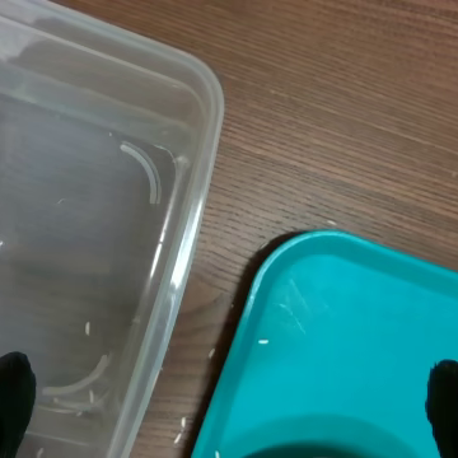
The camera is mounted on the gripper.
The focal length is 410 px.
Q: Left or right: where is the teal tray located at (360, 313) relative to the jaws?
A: right
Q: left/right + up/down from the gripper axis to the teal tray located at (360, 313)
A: 8.2cm to the right, 9.0cm down
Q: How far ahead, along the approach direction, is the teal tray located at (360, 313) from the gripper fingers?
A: 14.1cm
